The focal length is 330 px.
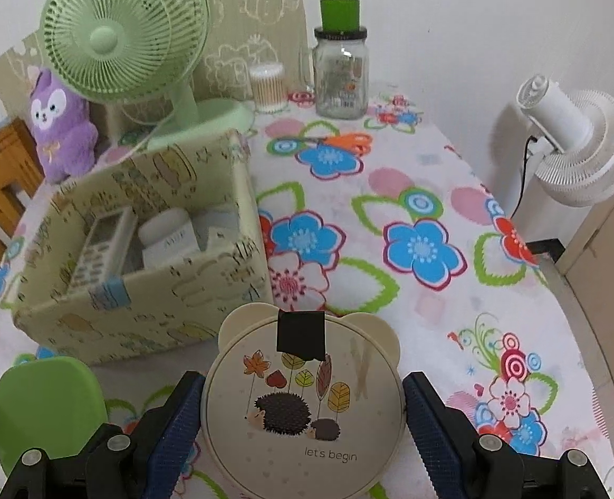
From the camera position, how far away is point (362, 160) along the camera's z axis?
389 mm

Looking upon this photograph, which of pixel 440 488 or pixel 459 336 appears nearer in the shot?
pixel 440 488

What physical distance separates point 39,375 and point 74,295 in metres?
0.072

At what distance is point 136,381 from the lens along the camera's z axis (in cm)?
22.7

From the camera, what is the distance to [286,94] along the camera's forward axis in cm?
48.9

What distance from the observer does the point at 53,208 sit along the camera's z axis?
0.242 metres

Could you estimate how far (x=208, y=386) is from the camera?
10.5 centimetres

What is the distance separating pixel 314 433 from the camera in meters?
0.097

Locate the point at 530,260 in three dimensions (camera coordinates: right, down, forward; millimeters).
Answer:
(232, 3, 279)

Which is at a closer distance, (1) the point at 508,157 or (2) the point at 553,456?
(2) the point at 553,456

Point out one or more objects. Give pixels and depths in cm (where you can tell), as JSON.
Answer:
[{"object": "white floor fan", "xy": [575, 142]}, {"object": "green case", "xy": [45, 412], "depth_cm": 9.6}]

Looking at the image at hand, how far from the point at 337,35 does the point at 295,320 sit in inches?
15.57

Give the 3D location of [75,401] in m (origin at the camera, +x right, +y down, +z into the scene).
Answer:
(-0.100, 0.061, 0.102)

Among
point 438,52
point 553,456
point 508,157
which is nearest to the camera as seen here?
point 553,456

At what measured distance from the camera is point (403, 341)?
0.777 feet

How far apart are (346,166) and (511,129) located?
0.588m

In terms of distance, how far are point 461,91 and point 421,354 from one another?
60.9 centimetres

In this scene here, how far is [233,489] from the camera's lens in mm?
173
